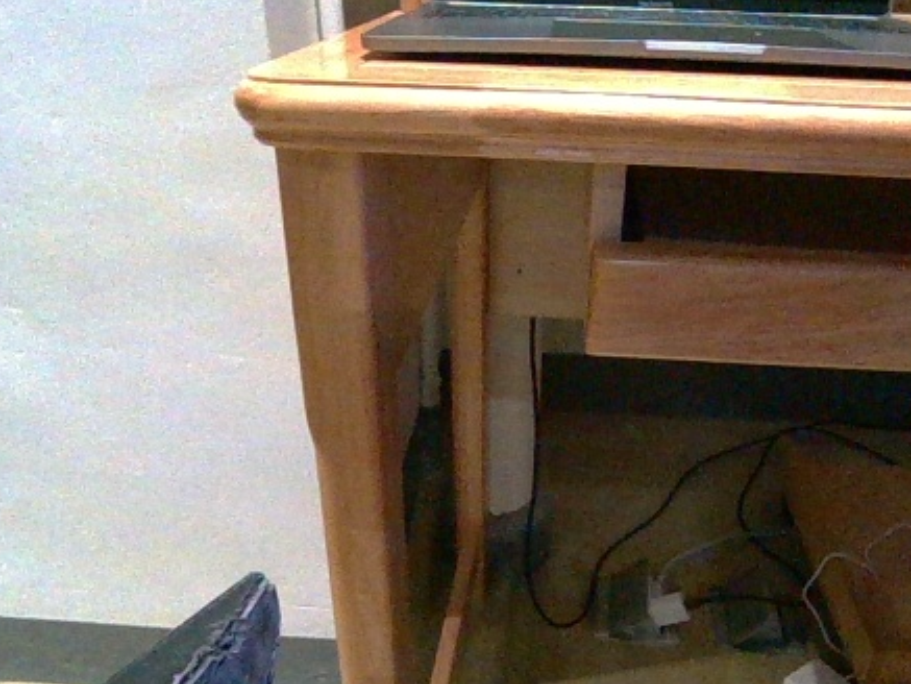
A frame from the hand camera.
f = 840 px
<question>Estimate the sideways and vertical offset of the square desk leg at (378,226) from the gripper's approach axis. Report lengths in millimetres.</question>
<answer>Move the gripper 77 mm left and 35 mm down.</answer>
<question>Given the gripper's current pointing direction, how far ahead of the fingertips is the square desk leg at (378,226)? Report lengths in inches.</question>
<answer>Around 11.5 in forward.</answer>
